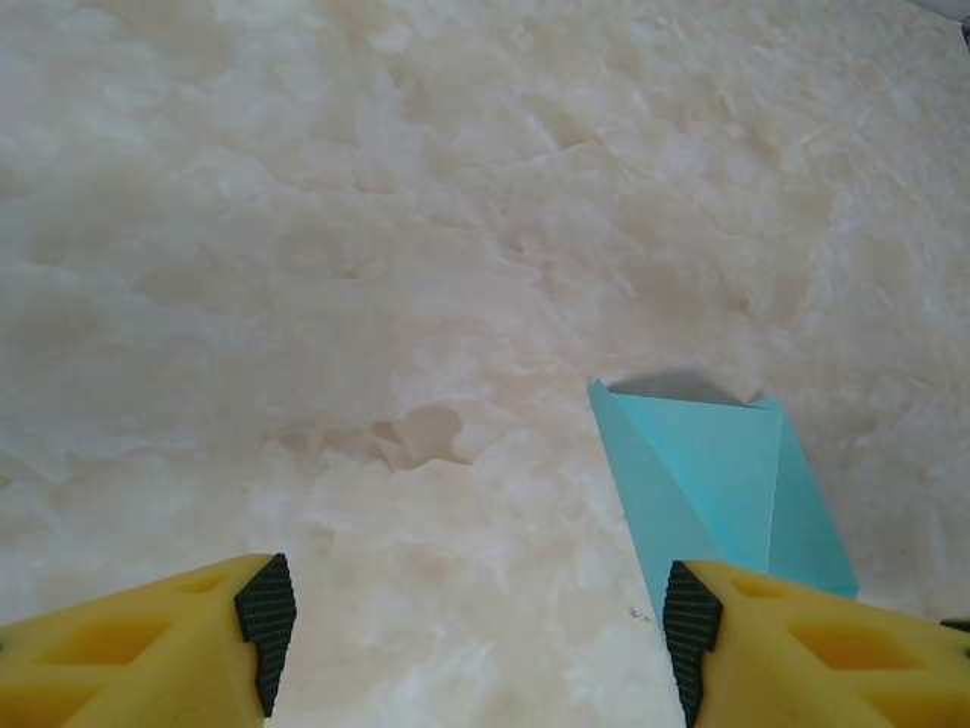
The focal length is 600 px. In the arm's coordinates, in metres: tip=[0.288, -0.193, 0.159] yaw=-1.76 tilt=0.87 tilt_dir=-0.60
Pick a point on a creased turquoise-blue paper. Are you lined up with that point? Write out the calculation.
Creased turquoise-blue paper: at (716, 481)
Going straight down, the gripper lands at: (307, 575)
Gap right in the picture ≈ 0.168 m
Gap up in the picture ≈ 0.040 m
Picture right, in the arm's axes = (cos(yaw), sin(yaw)) = (cos(-1.76), sin(-1.76)) = (-0.188, -0.982)
Picture up, in the arm's axes = (-sin(yaw), cos(yaw)) = (0.982, -0.188)
Move = gap right × picture right + gap up × picture up = 0.168 × (-0.188, -0.982) + 0.040 × (0.982, -0.188) = (0.008, -0.172) m
New position = tip + move = (0.288, -0.193) + (0.008, -0.172) = (0.296, -0.365) m
Length of the move = √(0.008² + (-0.172)²) = 0.172 m
Lined up (within 0.02 m)? 0.172 ≥ 0.02, so no
